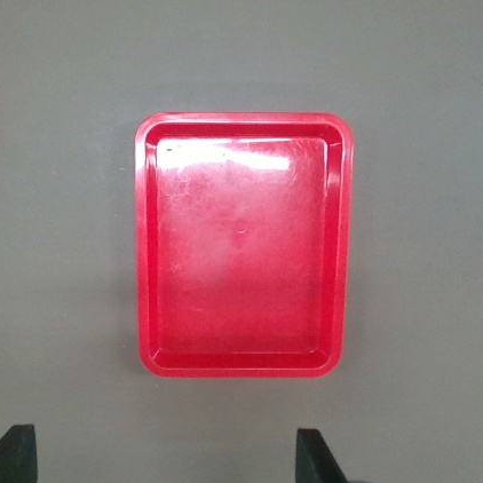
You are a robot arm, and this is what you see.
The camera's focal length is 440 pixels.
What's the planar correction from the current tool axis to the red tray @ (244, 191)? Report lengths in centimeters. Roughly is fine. It's 7 cm to the right and 12 cm up in the gripper's frame.
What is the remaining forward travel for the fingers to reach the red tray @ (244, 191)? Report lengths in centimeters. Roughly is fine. Roughly 42 cm ahead of the tips.
